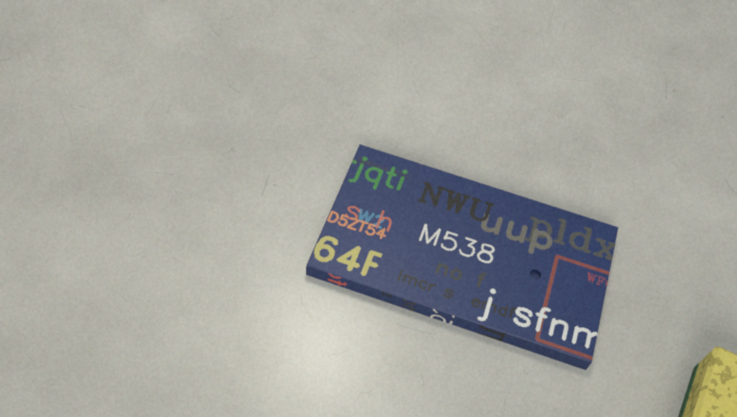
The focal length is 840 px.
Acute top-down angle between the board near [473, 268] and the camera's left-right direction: 19°
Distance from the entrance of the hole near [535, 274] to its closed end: 0.3 centimetres
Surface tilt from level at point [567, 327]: 0°
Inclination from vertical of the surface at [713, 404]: 90°
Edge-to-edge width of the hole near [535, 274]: 0.5 centimetres
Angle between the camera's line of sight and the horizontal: 56°
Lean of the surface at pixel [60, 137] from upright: 90°
